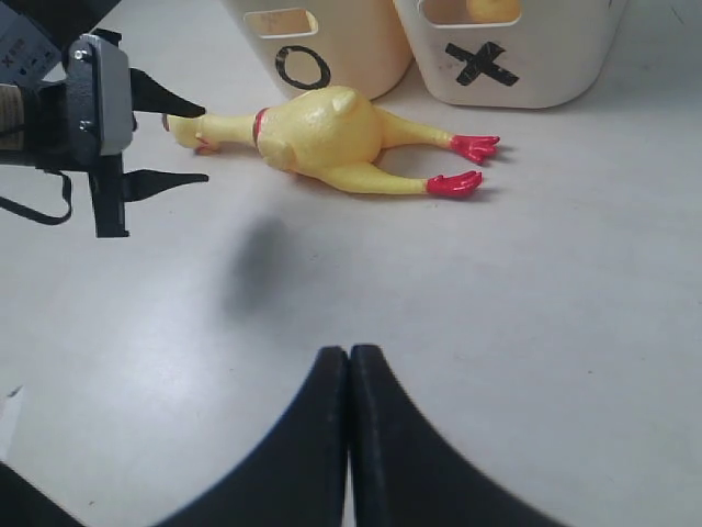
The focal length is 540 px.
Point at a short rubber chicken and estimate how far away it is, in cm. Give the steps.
Location: (327, 134)
Opposite edges: (318, 179), (342, 87)
Span in the image = √((342 - 318)² + (179 - 87)²) = 95 px
True span ≈ 8.3 cm
Depth = focal length · true span / span in the image = 540 · 8.3 / 95 = 47.2 cm
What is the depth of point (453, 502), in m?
0.063
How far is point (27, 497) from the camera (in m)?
0.424
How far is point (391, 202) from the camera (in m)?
0.470
